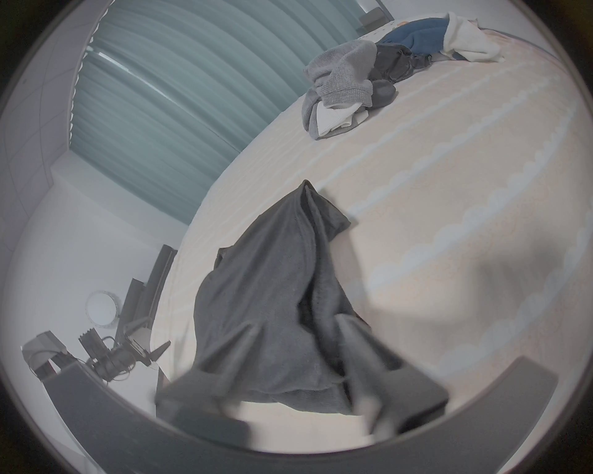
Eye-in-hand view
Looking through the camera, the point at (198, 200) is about 191.1 cm away.
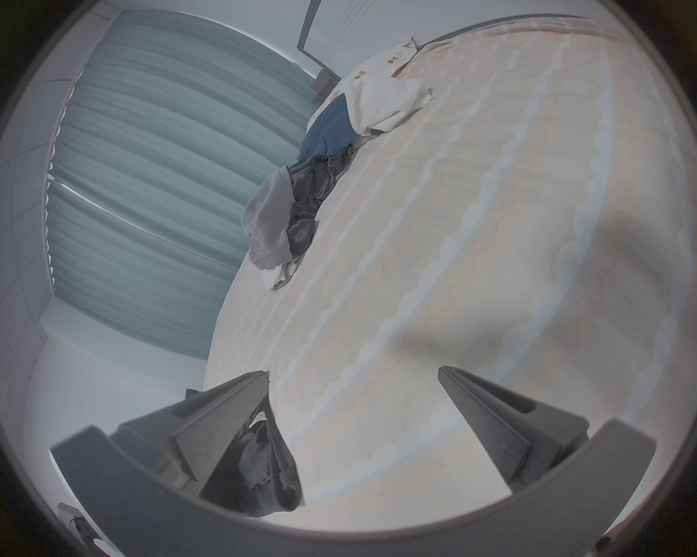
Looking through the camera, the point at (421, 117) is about 22.1 cm away.
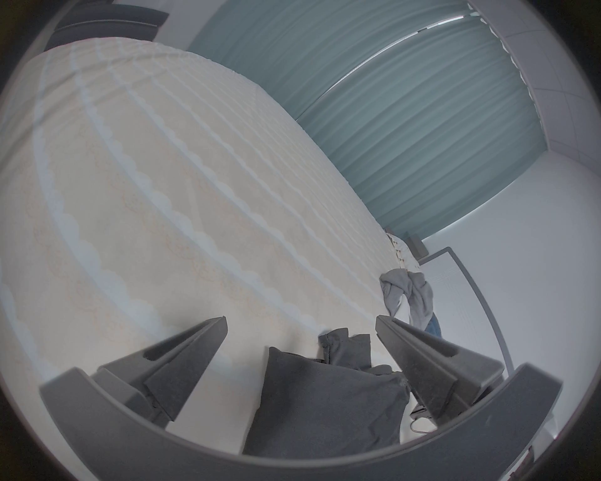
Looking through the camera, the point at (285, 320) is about 15.3 cm away.
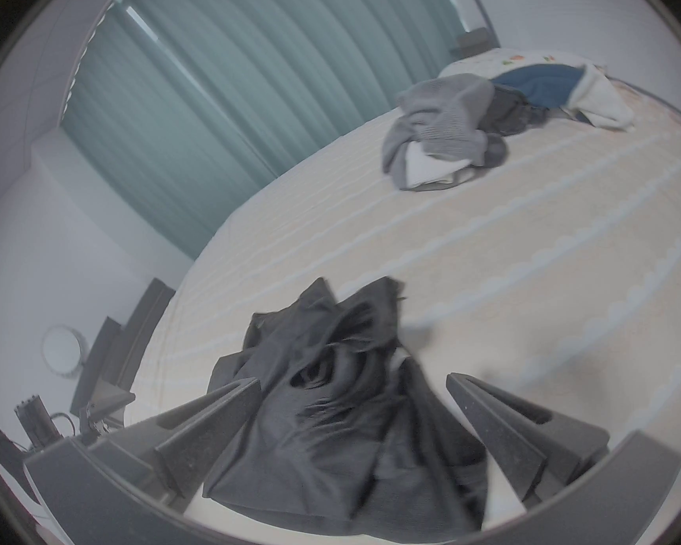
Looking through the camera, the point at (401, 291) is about 20.0 cm away.
